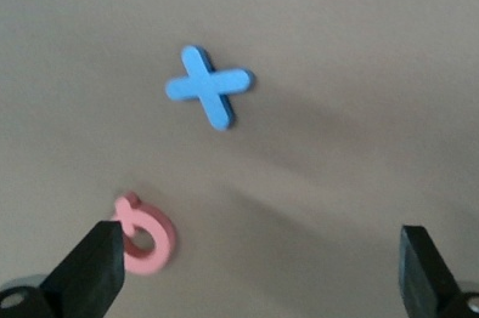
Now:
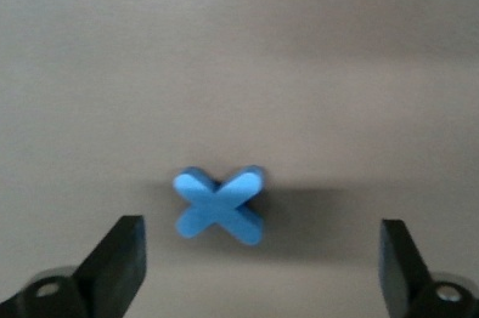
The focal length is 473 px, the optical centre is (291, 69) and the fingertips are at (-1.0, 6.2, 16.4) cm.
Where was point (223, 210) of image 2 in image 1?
[209, 90]
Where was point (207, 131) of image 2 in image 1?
[226, 24]
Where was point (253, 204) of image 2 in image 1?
[233, 97]
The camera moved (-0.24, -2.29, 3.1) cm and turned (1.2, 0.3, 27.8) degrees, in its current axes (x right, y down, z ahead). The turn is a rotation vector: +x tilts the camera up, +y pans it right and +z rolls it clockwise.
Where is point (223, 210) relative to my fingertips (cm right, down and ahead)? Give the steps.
Same point in image 1: (209, 90)
Lens distortion: small
With the camera's turn undone = (209, 90) rotated by (-1.2, -0.3, -27.8) degrees = (228, 136)
Disparity in y = 136 - 210 = -74 px
Pixels from centre = 136 - 69 = 67 px
Depth = (focal length × move down - pixels from centre × move ahead) / disparity = (473 × (-2.29) - 67 × 3.1) / (-74) = (-1083.17 - 207.7) / (-74) = -1290.87 / (-74) = 17.4 cm
Right of the camera = (x - centre x) × depth / focal length = (223 - 291) × 17.4 / 473 = -2.5 cm
Down from the camera = (y - centre y) × depth / focal length = (210 - 69) × 17.4 / 473 = 5.2 cm
From the fingertips = (right, down, depth) - fingertips = (-2.5, 5.2, 17.4) - (-1.0, 6.2, 16.4) = (-1.5, -1.0, 1.0) cm
Between the fingers? maybe
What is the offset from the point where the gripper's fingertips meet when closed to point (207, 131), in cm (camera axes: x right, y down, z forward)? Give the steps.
Same point in image 1: (226, 24)
Lens distortion: small
With the camera's turn undone = (226, 24) rotated by (-1.2, -0.3, -27.8) degrees = (213, 70)
Disparity in y = 70 - 131 = -61 px
Pixels from centre = 70 - 69 = 1 px
Depth = (focal length × move down - pixels from centre × move ahead) / disparity = (473 × (-2.29) - 1 × 3.1) / (-61) = (-1083.17 - 3.1) / (-61) = -1086.27 / (-61) = 17.8 cm
Right of the camera = (x - centre x) × depth / focal length = (207 - 291) × 17.8 / 473 = -3.2 cm
Down from the camera = (y - centre y) × depth / focal length = (131 - 69) × 17.8 / 473 = 2.3 cm
From the fingertips = (right, down, depth) - fingertips = (-3.2, 2.3, 17.8) - (-1.0, 6.2, 16.4) = (-2.2, -3.9, 1.4) cm
Between the fingers? no
